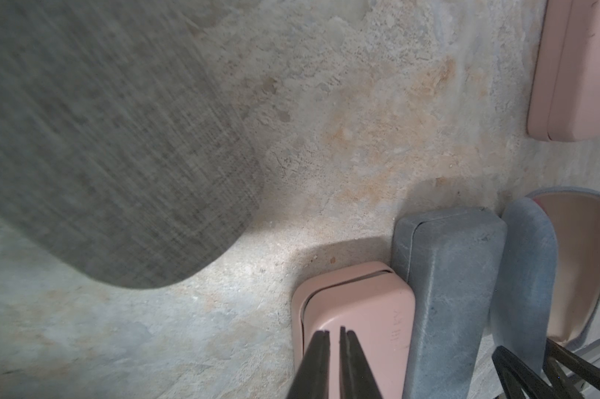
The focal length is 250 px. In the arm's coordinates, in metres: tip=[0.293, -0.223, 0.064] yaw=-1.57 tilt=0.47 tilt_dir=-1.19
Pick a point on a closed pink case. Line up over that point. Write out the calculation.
Closed pink case: at (359, 311)
Where the gripper would land: (297, 269)
Gap right in the picture ≈ 0.023 m
Gap up in the picture ≈ -0.013 m
Picture right, in the arm's axes = (cos(yaw), sin(yaw)) = (cos(-1.57), sin(-1.57)) = (0.001, -1.000)
Picture up, in the arm's axes = (-sin(yaw), cos(yaw)) = (1.000, 0.001)
Move = gap right × picture right + gap up × picture up = 0.023 × (0.001, -1.000) + (-0.013) × (1.000, 0.001) = (-0.013, -0.023) m
Target = tip + move = (0.293, -0.223) + (-0.013, -0.023) = (0.280, -0.246) m
Distance to move = √((-0.013)² + (-0.023)²) = 0.026 m
Already lined up (within 0.02 m)? 0.026 ≥ 0.02, so no
